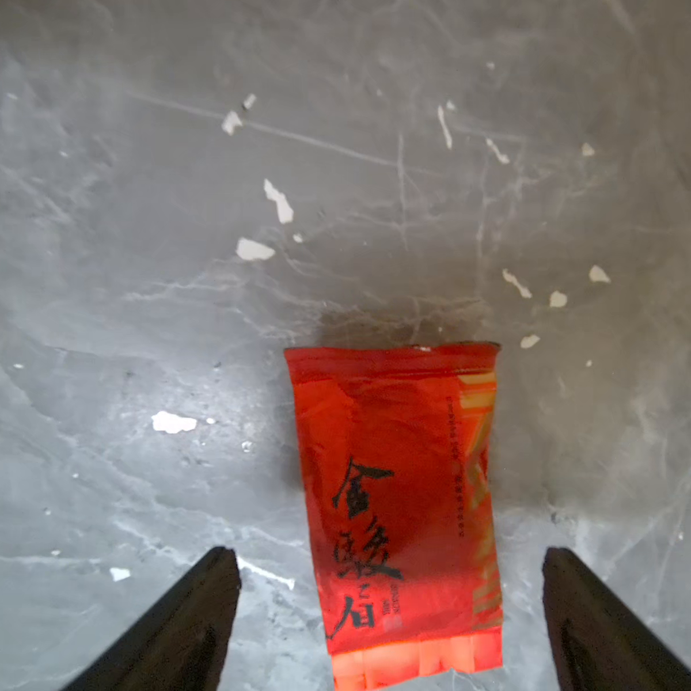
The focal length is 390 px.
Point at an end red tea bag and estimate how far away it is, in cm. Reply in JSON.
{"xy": [393, 411], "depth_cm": 10.1}
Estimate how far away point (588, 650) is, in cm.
7.4
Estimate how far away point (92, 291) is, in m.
0.107
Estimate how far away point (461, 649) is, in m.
0.120
